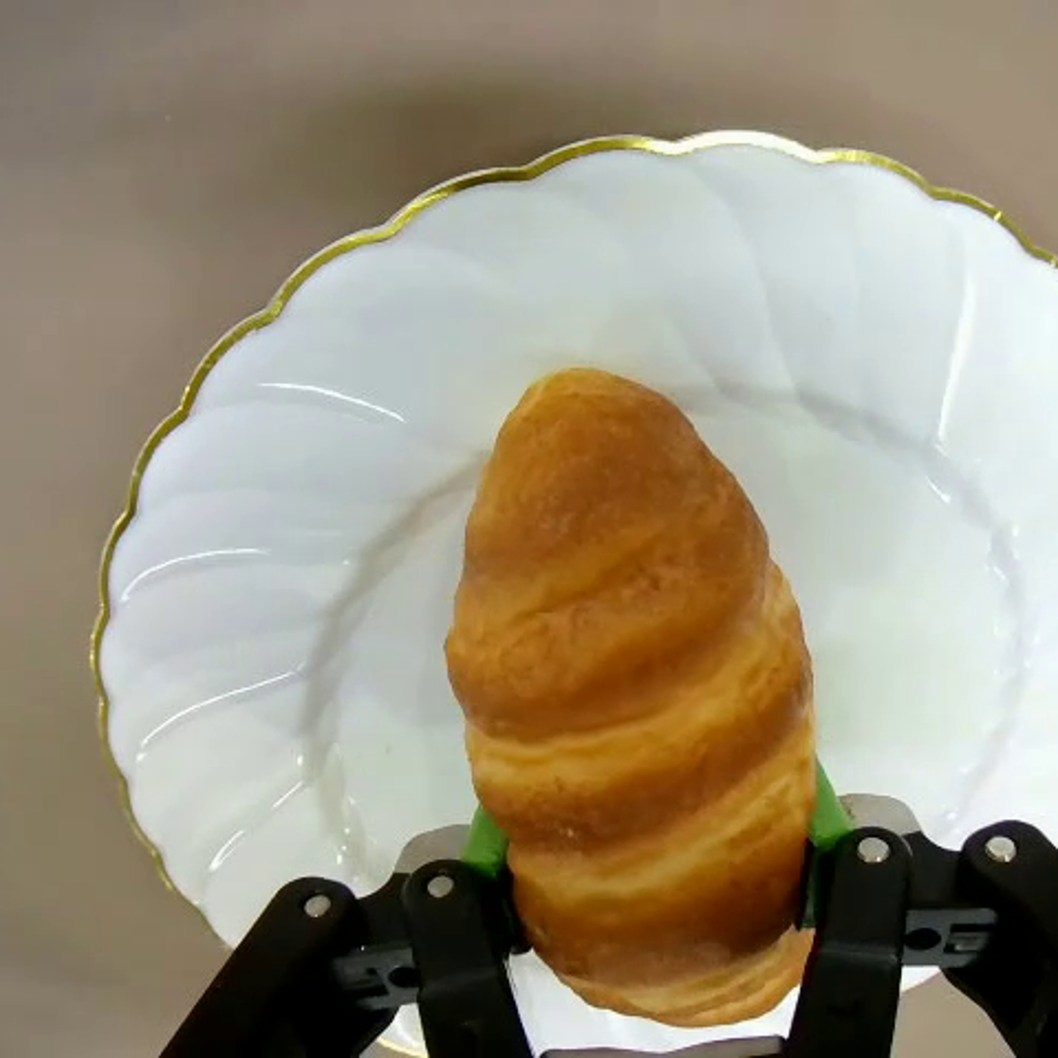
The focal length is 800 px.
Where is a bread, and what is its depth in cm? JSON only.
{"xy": [633, 684], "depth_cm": 9.8}
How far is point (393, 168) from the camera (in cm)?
10.5
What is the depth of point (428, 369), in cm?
10.7
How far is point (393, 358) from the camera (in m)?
0.105
